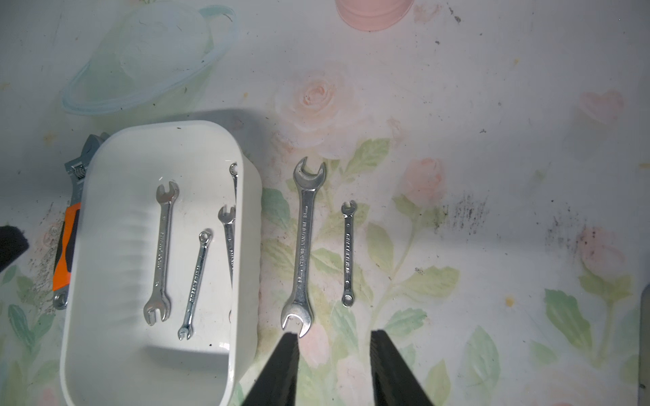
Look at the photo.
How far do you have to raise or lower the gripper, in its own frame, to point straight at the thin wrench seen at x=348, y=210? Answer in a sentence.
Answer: In gripper coordinates, the vertical correction needed to align with the thin wrench seen at x=348, y=210 is 2.2 cm down.
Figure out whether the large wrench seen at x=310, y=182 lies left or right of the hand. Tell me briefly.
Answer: Hmm, left.
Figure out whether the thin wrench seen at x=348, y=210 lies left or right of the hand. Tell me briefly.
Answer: Hmm, right.
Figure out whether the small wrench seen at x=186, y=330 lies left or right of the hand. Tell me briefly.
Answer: Hmm, left.
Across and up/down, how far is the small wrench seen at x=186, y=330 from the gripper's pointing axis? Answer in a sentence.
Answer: Move the gripper 15.5 cm left and 13.5 cm down.
